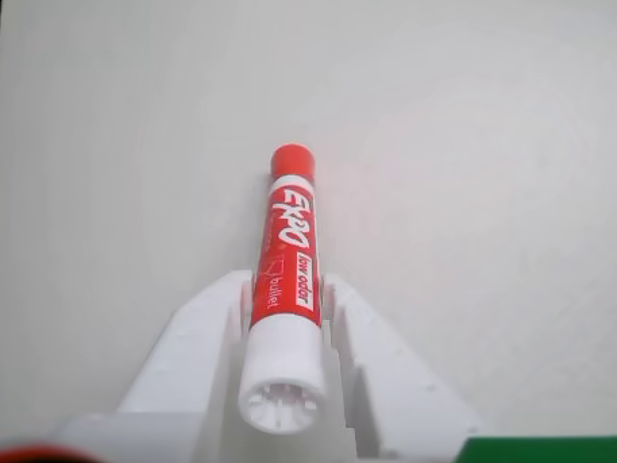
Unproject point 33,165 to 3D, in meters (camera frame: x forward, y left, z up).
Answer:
(0.253, 0.151, 0.036)

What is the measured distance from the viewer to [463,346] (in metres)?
0.182

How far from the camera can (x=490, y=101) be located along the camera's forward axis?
198 millimetres

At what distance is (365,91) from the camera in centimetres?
21.2

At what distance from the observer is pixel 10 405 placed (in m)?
0.228

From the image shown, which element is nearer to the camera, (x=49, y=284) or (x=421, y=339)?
(x=421, y=339)

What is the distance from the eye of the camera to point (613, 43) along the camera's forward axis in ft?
0.624

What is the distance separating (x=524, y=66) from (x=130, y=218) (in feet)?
0.627

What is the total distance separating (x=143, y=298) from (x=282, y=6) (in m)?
0.158

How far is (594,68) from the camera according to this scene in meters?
0.190

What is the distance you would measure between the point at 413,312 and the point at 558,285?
53 mm

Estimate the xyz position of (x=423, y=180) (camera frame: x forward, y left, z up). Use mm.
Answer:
(198, -48, 22)

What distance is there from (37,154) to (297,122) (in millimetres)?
149

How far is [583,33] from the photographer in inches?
7.64

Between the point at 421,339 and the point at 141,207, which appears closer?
the point at 421,339

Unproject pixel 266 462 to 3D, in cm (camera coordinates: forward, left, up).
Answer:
(19.2, 1.7, -9.4)

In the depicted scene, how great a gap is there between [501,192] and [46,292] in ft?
0.720

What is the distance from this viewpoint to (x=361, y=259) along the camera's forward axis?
19.8cm

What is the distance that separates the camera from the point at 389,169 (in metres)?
0.203

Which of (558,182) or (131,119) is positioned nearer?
(558,182)
